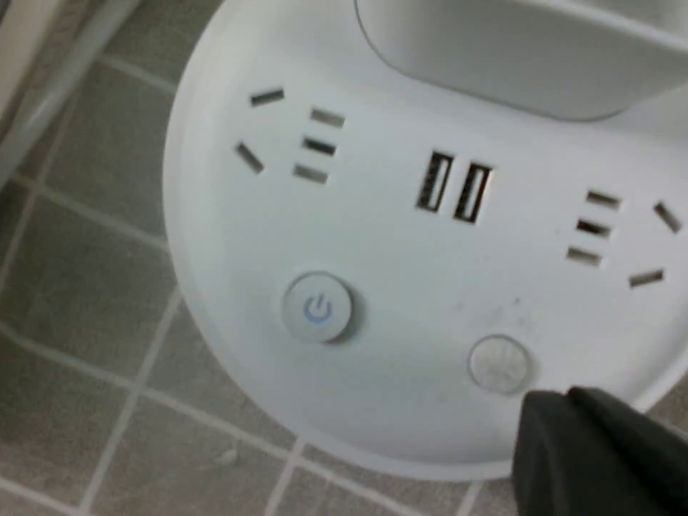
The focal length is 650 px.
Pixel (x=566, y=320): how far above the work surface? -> Around 3.0 centimetres.
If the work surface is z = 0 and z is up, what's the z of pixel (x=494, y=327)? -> Around 3.0 centimetres.
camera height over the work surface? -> Around 17.4 centimetres.
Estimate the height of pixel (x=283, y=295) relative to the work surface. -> Around 3.0 centimetres.
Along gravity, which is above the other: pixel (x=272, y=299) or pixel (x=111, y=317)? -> Pixel (x=272, y=299).
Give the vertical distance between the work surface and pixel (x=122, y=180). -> Around 0.0 centimetres.
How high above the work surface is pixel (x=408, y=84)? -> Around 2.9 centimetres.
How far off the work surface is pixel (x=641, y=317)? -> Around 3.0 centimetres.
